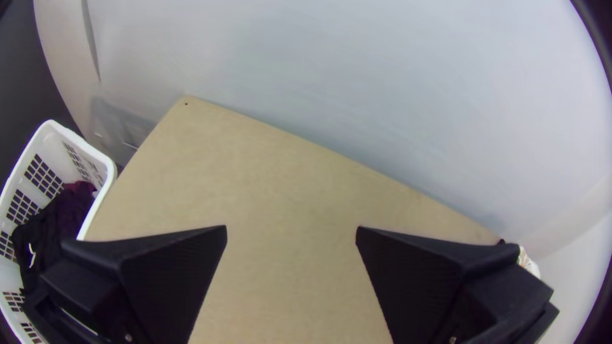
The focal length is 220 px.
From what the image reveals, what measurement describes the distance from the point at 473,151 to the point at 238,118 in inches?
21.21

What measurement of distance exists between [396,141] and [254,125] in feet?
0.989

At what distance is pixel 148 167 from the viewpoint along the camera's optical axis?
0.342m

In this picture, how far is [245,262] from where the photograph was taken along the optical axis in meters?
0.313

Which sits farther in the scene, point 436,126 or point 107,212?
point 436,126

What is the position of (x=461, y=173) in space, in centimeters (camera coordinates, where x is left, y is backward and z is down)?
(-43.4, -43.7, -0.7)

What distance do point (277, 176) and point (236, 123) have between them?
0.145 meters

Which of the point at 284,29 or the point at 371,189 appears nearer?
the point at 284,29

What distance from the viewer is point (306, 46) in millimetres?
311

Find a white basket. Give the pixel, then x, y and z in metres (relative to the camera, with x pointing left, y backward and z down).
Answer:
(102, 158), at (0.378, -0.321, -0.035)

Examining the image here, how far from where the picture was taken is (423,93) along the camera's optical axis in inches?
12.56

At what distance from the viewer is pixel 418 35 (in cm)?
24.0

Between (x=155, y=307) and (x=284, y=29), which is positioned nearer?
(x=155, y=307)

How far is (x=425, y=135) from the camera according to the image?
1.278ft

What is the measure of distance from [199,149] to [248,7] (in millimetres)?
269

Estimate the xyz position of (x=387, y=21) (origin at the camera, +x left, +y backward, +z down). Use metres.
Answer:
(-0.142, -0.241, -0.227)

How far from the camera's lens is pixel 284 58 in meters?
0.338

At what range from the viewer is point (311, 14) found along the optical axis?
0.865 ft
